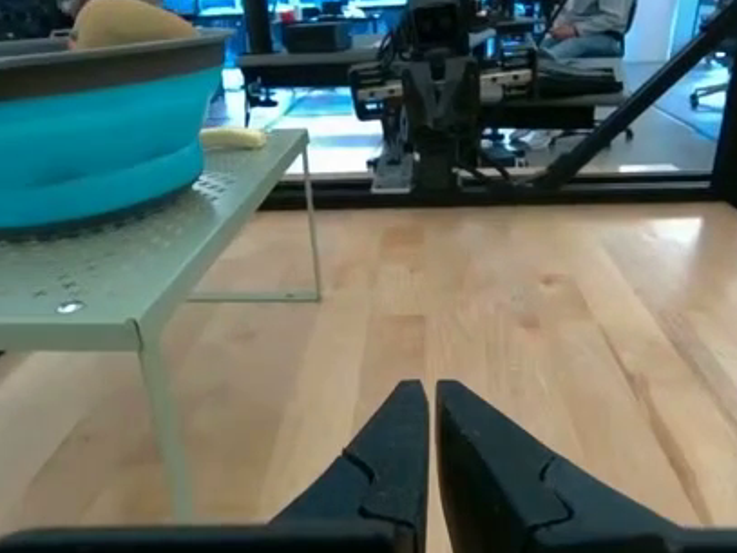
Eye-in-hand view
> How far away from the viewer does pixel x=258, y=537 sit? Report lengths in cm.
3.5
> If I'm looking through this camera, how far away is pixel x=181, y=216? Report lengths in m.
0.294
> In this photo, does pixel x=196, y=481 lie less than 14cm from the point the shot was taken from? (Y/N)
N.
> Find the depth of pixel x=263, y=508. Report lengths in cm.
31.5
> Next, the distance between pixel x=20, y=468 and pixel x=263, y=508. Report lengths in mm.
161
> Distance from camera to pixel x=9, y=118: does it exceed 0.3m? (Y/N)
N.
